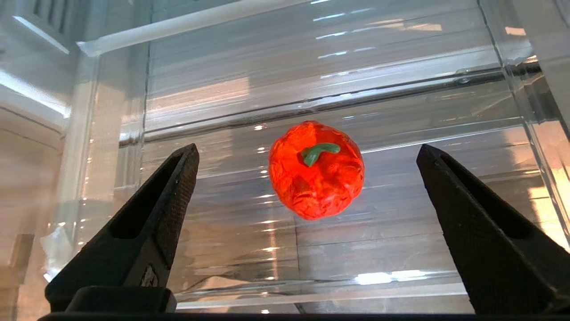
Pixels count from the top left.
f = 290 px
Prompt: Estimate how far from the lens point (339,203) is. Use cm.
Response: Maybe 20.5 centimetres.

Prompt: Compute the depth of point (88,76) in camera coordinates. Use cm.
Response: Estimated at 28.7 centimetres.

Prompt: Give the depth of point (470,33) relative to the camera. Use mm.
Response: 282 millimetres.

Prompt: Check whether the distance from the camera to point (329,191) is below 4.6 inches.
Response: no

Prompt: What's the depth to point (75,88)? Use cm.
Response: Looks like 28.8 centimetres.

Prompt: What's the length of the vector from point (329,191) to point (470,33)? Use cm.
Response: Around 22.8 centimetres, point to point.

